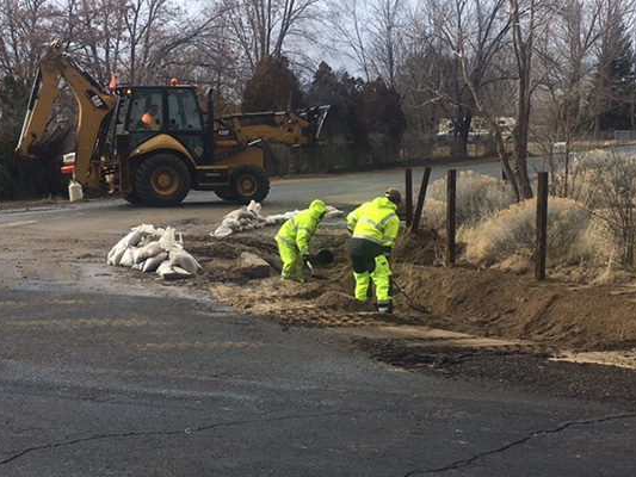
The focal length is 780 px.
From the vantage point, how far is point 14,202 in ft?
78.8

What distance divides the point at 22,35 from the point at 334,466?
35400 mm

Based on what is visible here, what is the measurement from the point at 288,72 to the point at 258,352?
105 ft

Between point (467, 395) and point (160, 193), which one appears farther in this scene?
point (160, 193)

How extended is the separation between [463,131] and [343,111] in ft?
31.2

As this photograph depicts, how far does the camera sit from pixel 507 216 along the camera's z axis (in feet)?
38.1

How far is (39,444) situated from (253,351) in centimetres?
257

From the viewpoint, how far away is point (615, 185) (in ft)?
35.6

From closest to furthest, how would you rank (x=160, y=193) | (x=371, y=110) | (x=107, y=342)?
(x=107, y=342) → (x=160, y=193) → (x=371, y=110)

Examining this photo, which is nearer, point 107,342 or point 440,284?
point 107,342

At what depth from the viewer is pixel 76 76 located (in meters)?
18.6

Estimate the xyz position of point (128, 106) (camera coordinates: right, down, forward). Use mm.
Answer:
(-4493, -3122, 18445)

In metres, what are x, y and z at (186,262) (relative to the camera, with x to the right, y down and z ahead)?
(-1.76, 0.33, 10.46)

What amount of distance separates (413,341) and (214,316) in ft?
7.05

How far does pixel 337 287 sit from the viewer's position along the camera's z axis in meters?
11.1

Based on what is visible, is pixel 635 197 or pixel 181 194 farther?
pixel 181 194

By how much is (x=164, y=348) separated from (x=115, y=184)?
12337 millimetres

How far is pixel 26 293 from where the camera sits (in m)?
9.08

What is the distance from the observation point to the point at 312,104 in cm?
4059

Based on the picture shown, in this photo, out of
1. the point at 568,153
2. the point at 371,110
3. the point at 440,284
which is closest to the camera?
the point at 440,284

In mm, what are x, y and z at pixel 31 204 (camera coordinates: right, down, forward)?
(-8129, -965, 22097)

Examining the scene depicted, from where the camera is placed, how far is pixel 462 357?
6999 mm

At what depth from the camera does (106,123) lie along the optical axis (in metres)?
18.9
